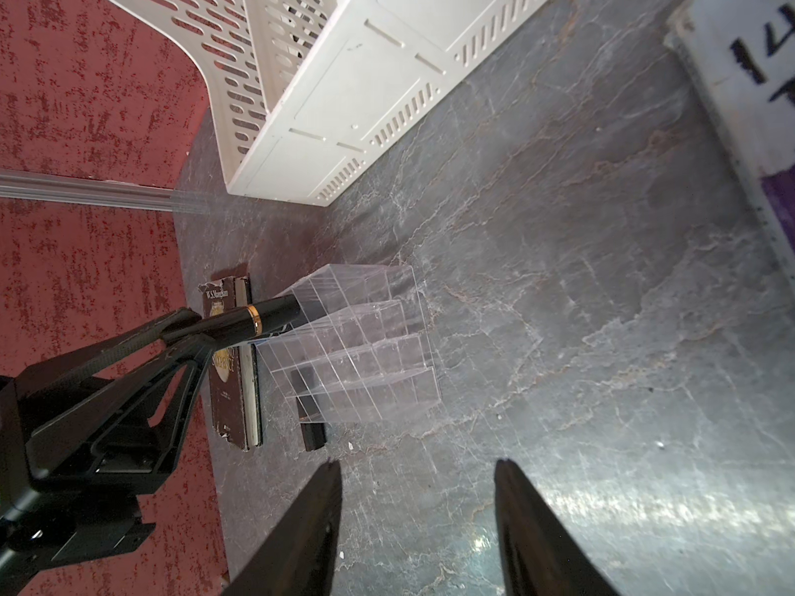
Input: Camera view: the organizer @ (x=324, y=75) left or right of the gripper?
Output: left
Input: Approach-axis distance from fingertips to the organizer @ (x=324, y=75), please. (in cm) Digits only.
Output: 14.5
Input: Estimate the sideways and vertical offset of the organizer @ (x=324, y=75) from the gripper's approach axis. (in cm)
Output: left 4.9, up 10.4
